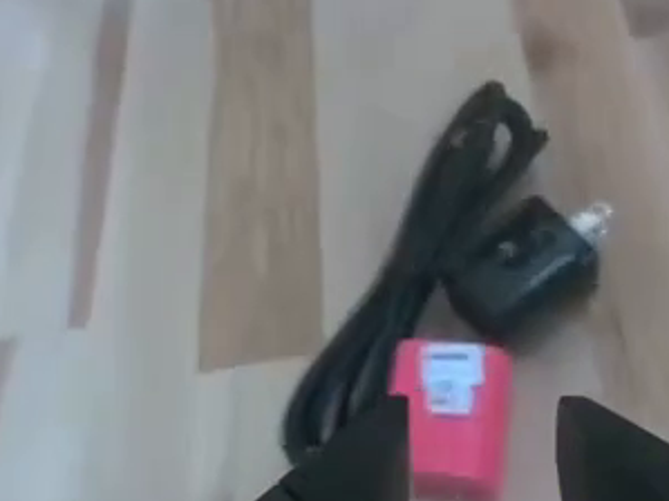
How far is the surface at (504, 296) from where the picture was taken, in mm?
207 millimeters
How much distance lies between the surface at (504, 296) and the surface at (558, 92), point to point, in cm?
11.1 centimeters
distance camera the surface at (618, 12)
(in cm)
29.2 centimeters
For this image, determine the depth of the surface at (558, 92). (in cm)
27.9 centimeters
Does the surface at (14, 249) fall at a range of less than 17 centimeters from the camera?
nope
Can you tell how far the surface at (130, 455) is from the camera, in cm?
24.7 centimeters
